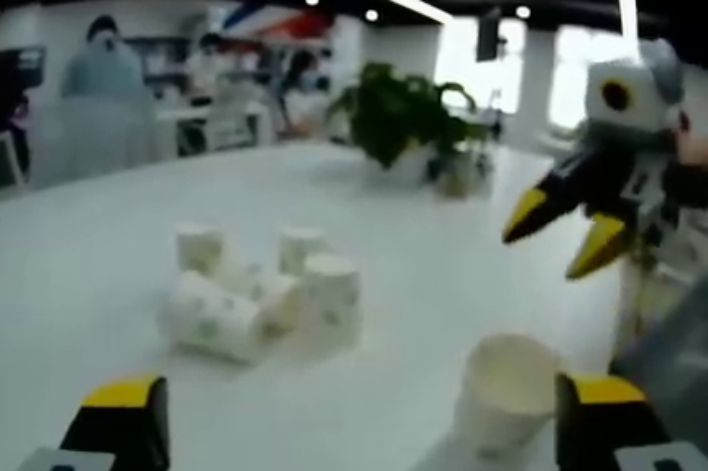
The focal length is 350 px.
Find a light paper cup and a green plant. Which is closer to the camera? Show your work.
Light paper cup: pixel (329, 278), depth ≈ 29.5 cm
Green plant: pixel (395, 114), depth ≈ 72.9 cm
Comparison: 29.5 < 72.9
Closer: light paper cup
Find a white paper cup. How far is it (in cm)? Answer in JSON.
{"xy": [511, 417], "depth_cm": 16.3}
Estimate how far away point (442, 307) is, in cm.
39.9
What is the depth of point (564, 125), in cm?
432.3
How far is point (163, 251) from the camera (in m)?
0.47
